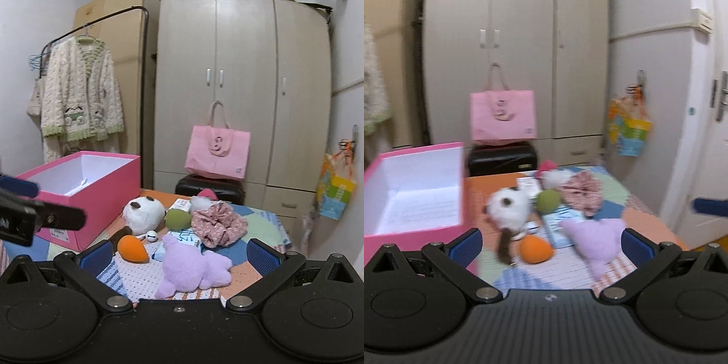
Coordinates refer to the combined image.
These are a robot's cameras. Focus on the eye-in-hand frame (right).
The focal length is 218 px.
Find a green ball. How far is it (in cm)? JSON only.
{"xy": [548, 200], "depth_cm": 37.4}
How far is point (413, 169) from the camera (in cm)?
42.2
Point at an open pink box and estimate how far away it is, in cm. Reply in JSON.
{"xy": [398, 200], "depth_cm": 40.8}
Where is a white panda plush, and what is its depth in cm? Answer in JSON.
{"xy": [509, 207], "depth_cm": 33.7}
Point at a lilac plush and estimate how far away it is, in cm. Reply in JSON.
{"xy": [597, 239], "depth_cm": 30.1}
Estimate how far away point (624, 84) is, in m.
1.075
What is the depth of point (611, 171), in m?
1.349
